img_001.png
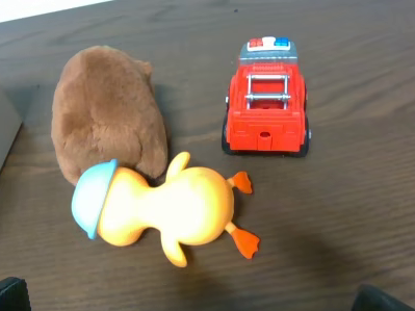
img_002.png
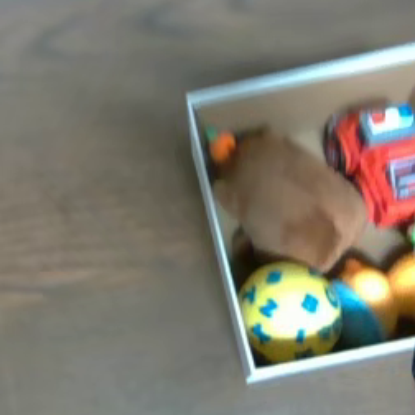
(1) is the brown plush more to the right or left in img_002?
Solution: Right.
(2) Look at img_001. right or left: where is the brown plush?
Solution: Left.
